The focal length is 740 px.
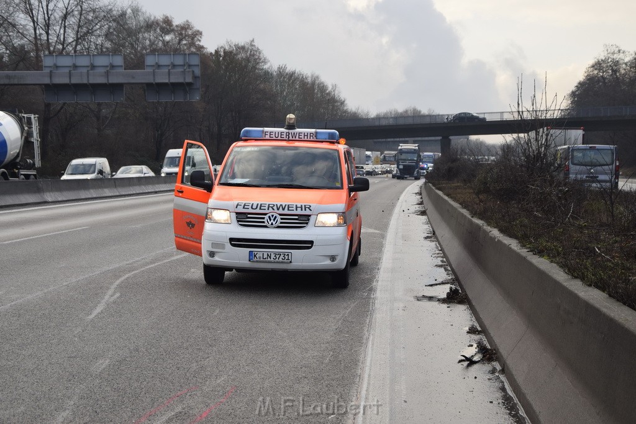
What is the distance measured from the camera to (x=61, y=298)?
827cm

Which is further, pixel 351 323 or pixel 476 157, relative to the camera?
pixel 476 157

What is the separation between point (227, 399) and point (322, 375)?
0.88m

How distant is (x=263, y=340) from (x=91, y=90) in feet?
134

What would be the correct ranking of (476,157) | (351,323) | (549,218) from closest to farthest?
(351,323) → (549,218) → (476,157)

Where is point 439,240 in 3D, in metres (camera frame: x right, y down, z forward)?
(2.45, 0.58, 14.85)

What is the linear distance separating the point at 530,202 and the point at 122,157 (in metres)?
59.2

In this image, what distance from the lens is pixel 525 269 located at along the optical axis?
19.5 feet

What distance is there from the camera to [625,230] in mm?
7941

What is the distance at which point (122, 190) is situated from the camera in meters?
34.2

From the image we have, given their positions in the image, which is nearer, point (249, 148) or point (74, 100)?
point (249, 148)

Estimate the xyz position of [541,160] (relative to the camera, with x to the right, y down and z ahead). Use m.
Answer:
(4.49, -1.03, 14.77)

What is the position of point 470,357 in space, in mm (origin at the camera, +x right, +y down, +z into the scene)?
(1239, 1186, 5984)

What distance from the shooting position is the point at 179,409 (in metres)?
4.66

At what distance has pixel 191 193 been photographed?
32.6 feet

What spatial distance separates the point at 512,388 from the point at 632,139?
41294 millimetres

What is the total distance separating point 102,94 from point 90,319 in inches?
1555

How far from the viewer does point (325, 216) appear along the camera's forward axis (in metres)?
8.95

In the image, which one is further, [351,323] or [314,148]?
[314,148]

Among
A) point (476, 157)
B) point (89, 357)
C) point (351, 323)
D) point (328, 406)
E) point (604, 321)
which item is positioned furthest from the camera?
point (476, 157)

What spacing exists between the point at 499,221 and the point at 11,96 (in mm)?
51760

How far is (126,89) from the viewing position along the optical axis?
72812mm

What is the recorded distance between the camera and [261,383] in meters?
5.25
